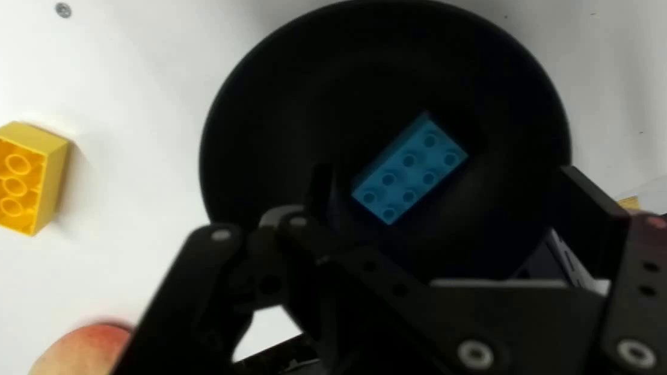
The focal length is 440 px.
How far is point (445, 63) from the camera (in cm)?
21.8
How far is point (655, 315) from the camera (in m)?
0.076
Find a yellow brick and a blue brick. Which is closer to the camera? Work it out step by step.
Yellow brick: pixel (26, 179), depth ~ 25.5 cm
Blue brick: pixel (411, 170), depth ~ 23.1 cm
Depths: 23.1 < 25.5
Closer: blue brick
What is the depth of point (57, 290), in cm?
31.3
